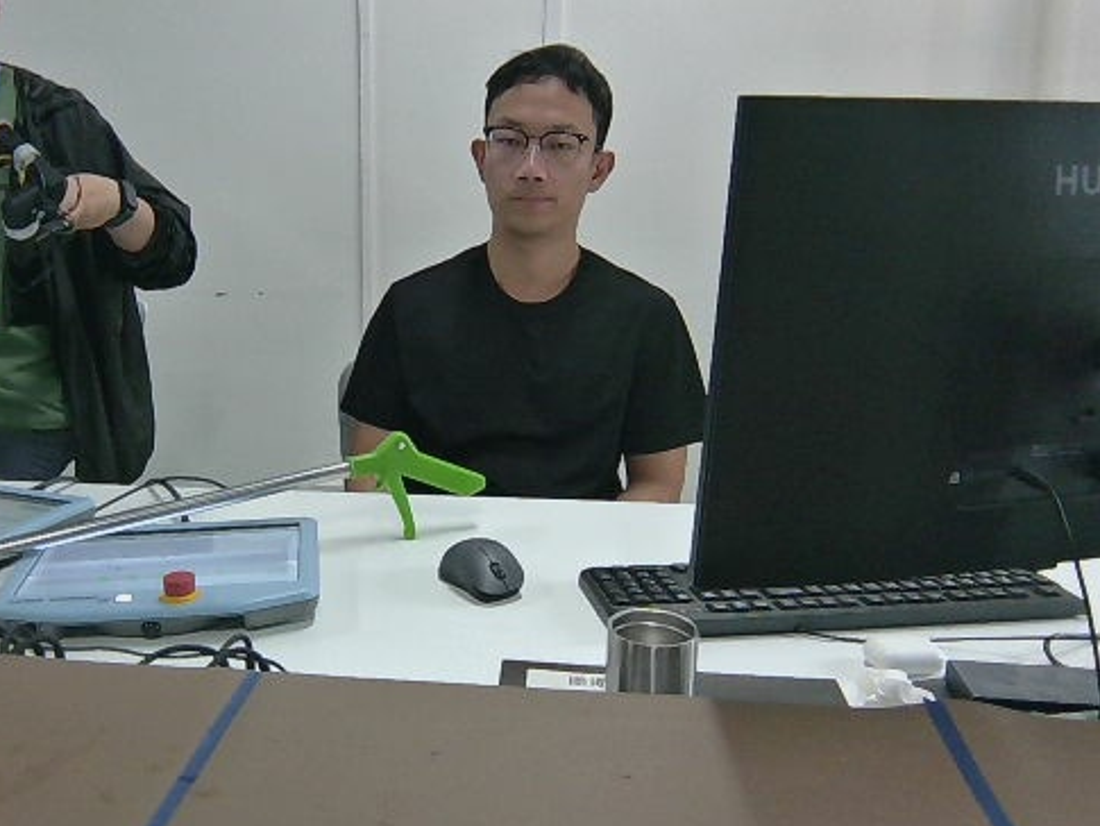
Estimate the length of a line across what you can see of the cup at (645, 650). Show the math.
Actual size ≈ 5.2 cm
Endpoints: (609, 649), (695, 653)
Apparent size = sqrt((695 - 609)^2 + (653 - 649)^2) = 86 px
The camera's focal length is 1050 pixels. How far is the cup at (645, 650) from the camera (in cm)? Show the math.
Distance = focal length * actual size / apparent size = 1050 * 5.2 / 86 = 63.5 cm
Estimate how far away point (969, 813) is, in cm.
50.4
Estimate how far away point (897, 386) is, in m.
0.666
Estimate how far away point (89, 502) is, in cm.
120.2
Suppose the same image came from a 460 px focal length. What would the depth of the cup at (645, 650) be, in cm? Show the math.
Distance = focal length * actual size / apparent size = 460 * 5.2 / 86 = 27.8 cm
